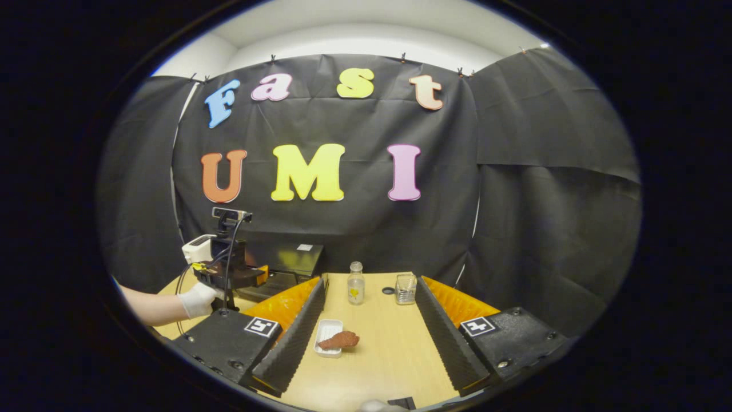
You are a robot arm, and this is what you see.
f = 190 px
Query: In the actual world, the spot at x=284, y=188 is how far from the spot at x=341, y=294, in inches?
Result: 23.5 inches
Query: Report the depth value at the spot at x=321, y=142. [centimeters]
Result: 79.9 centimeters
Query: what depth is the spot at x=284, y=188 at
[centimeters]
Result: 81.6 centimeters
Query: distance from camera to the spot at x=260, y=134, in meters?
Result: 0.735 meters
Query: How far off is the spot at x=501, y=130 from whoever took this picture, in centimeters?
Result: 62.8 centimeters
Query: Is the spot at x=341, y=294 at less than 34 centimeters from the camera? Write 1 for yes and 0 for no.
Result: 0
